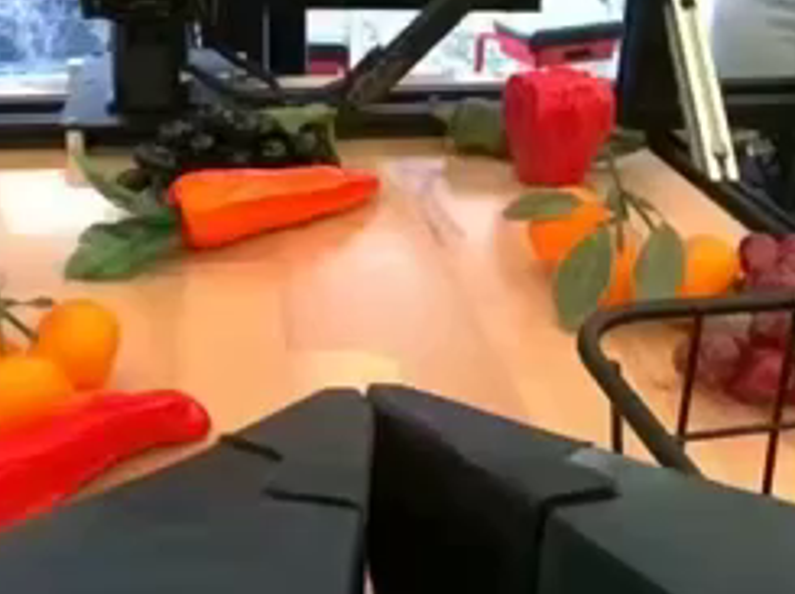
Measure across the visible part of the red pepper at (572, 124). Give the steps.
Physical span ~ 6.6 cm
Opposite edges: (507, 124), (611, 124)
Span in the image = 611 - 507 = 104 px
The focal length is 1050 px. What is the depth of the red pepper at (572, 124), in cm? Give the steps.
Depth = focal length * physical span / span in the image = 1050 * 6.6 / 104 = 66.6 cm
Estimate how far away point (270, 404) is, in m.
0.446
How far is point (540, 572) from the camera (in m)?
0.065
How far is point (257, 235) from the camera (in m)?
0.617
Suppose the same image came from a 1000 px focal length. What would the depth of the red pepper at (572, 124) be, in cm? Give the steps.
Depth = focal length * physical span / span in the image = 1000 * 6.6 / 104 = 63.5 cm
